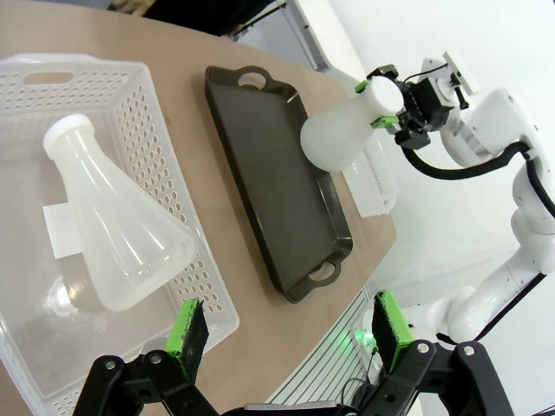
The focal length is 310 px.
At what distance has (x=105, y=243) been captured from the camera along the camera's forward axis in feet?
0.735

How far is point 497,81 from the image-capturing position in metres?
1.194

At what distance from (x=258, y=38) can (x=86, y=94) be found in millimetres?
2013

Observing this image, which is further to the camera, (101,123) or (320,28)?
(320,28)

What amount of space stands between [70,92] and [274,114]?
0.406 meters

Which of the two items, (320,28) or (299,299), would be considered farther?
(320,28)

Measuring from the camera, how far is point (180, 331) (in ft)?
0.386

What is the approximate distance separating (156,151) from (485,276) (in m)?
1.784

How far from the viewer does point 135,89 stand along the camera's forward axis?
290mm

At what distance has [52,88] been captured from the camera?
8.89 inches

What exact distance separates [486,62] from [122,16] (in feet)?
5.220

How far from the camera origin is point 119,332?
0.267 metres

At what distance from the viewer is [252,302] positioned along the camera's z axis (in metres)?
0.425

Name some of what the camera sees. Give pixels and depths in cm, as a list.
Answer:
- white basket (179, 203): 29.2 cm

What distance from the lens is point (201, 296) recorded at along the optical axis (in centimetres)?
31.0

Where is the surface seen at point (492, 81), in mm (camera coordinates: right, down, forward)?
(1071, -651, 1209)

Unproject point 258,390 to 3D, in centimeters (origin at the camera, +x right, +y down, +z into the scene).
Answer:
(-2.5, 24.3, 38.2)

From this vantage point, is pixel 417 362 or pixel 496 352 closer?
pixel 417 362
